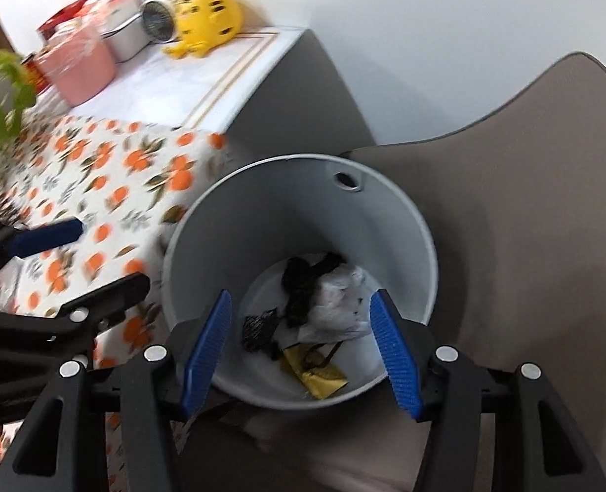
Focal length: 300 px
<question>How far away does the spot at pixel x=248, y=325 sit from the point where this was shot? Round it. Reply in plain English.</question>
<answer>The photo places the spot at pixel x=248, y=325 at a depth of 0.46 m.</answer>
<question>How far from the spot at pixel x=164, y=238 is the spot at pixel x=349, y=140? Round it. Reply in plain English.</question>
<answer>The direct distance between the spot at pixel x=349, y=140 and the spot at pixel x=164, y=238 works out to 0.49 m.</answer>
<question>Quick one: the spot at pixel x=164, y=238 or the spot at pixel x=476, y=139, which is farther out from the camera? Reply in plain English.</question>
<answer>Comparing the spot at pixel x=164, y=238 and the spot at pixel x=476, y=139, the more distant object is the spot at pixel x=476, y=139.</answer>
